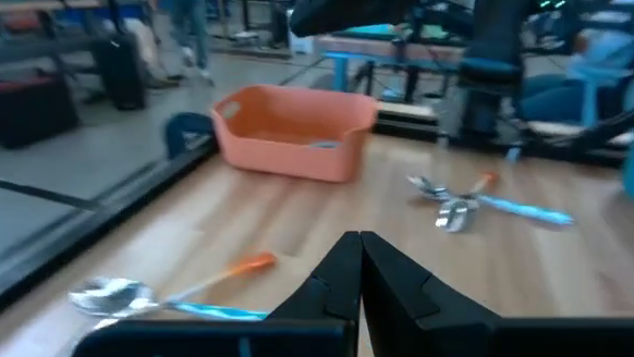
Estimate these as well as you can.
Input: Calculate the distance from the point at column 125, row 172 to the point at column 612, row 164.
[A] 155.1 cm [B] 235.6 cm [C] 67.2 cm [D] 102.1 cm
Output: B
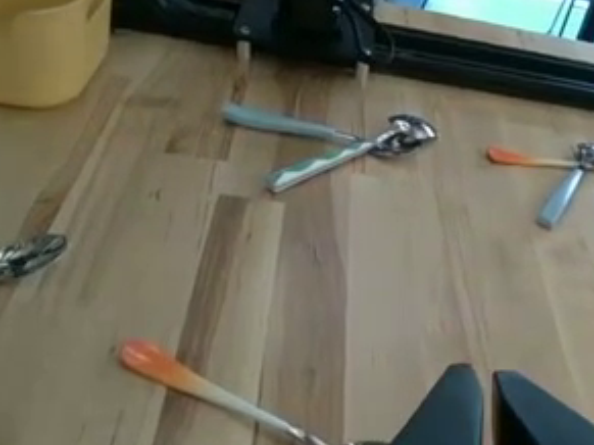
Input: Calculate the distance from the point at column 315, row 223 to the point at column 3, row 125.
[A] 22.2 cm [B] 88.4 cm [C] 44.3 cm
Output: A
